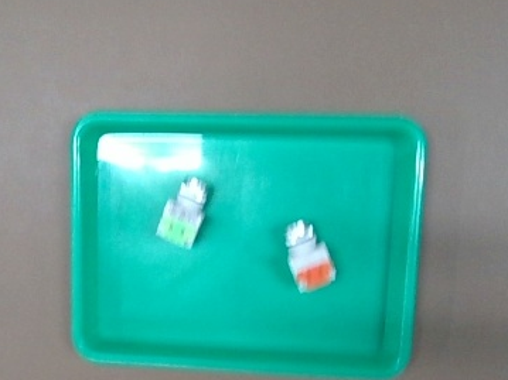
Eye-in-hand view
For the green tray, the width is 33.6 cm.
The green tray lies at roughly 56.7 cm from the camera.
